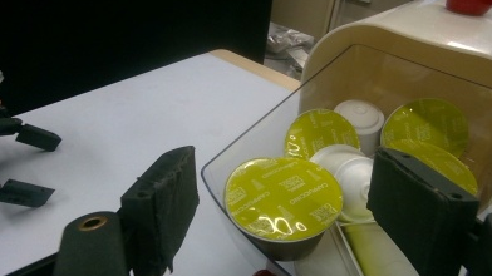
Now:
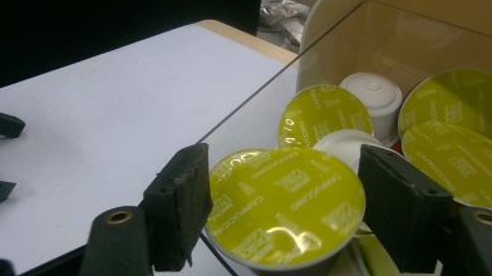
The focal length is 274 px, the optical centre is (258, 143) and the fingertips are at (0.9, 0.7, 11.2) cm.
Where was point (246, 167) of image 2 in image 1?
[258, 168]
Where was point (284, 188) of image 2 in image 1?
[285, 187]
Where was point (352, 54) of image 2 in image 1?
[344, 85]
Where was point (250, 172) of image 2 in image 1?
[260, 172]
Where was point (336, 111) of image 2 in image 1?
[330, 129]
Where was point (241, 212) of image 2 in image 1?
[253, 201]
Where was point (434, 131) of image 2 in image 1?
[408, 146]
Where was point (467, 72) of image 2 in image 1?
[431, 101]
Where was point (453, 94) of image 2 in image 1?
[422, 118]
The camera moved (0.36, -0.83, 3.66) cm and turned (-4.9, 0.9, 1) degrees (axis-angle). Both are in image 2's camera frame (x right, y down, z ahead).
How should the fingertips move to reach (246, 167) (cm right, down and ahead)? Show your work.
In image 1: (258, 168)
Lens distortion: small
Corrected for the turn = (258, 168) rotated by (4.9, -0.9, -1) degrees = (254, 145)
Parallax in y = 145 − 167 = -22 px
Pixels from centre = 145 − 143 = 2 px
Depth = (focal length × move down − pixels from centre × move ahead) / parallax = (274 × (-0.83) − 2 × 3.66) / (-22) = (-227.42 − 7.32) / (-22) = -234.74 / (-22) = 10.7 cm
Right of the camera = (x − centre x) × depth / focal length = (246 − 258) × 10.7 / 274 = -0.5 cm
Down from the camera = (y − centre y) × depth / focal length = (167 − 143) × 10.7 / 274 = 0.9 cm
Offset = (right, down, depth) − fingertips = (-0.5, 0.9, 10.7) − (0.9, 0.7, 11.2) = (-1.4, 0.2, -0.5) cm
Between the fingers? yes
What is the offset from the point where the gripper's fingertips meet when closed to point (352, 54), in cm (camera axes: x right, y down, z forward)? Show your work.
In image 1: (344, 85)
Lens distortion: small
Corrected for the turn = (344, 85) rotated by (4.9, -0.9, -1) degrees = (340, 59)
Parallax in x = 340 − 352 = -12 px
Pixels from centre = 340 − 258 = 82 px
Depth = (focal length × move right − pixels from centre × move ahead) / parallax = (274 × 0.36 − 82 × 3.66) / (-12) = (98.64 − 300.12) / (-12) = -201.48 / (-12) = 16.8 cm
Right of the camera = (x − centre x) × depth / focal length = (352 − 258) × 16.8 / 274 = 5.8 cm
Down from the camera = (y − centre y) × depth / focal length = (54 − 143) × 16.8 / 274 = -5.5 cm
Offset = (right, down, depth) − fingertips = (5.8, -5.5, 16.8) − (0.9, 0.7, 11.2) = (4.9, -6.2, 5.6) cm
Between the fingers? no
